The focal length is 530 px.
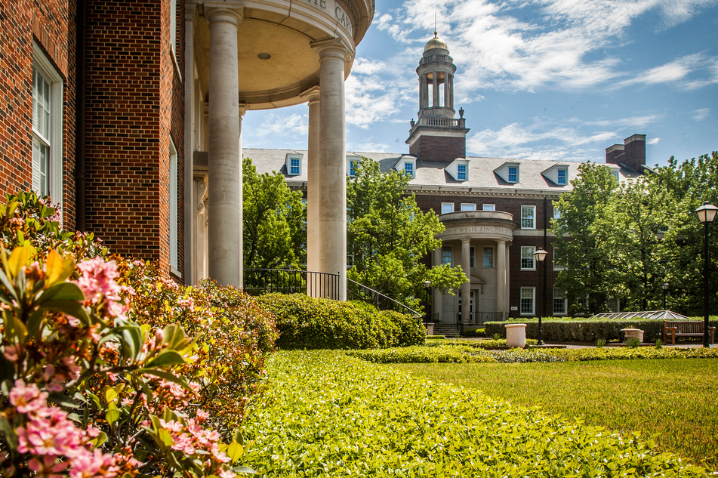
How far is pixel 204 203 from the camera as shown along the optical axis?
18.5m

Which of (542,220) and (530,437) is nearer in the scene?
(530,437)

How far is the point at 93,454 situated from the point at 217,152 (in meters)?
12.7

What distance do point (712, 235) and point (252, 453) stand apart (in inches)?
1664

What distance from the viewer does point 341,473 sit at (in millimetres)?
3276

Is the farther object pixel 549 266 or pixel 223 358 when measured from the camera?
pixel 549 266

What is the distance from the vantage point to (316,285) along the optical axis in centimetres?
1589

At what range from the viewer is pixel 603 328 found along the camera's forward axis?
85.2ft

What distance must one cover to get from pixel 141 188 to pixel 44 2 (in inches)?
102

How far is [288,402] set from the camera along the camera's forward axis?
5336 millimetres

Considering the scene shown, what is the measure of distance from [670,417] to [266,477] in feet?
19.0

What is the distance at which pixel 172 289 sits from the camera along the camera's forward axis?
4333 millimetres

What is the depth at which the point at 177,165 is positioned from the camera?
1197 centimetres

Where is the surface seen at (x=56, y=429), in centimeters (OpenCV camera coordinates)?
(-62, 39, 108)

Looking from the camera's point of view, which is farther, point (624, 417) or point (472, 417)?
point (624, 417)

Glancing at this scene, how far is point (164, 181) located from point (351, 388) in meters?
4.51

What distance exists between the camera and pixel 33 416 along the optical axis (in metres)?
1.09

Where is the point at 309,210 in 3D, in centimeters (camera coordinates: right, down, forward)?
(-167, -97, 1808)

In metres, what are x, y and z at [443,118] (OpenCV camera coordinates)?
(7.58, -10.83, 48.03)

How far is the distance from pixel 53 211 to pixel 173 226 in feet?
25.9

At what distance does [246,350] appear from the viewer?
17.8 ft

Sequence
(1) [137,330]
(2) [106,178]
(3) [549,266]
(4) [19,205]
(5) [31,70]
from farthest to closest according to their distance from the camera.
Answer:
1. (3) [549,266]
2. (2) [106,178]
3. (5) [31,70]
4. (4) [19,205]
5. (1) [137,330]

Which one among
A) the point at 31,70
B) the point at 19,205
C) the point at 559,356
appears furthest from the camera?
the point at 559,356
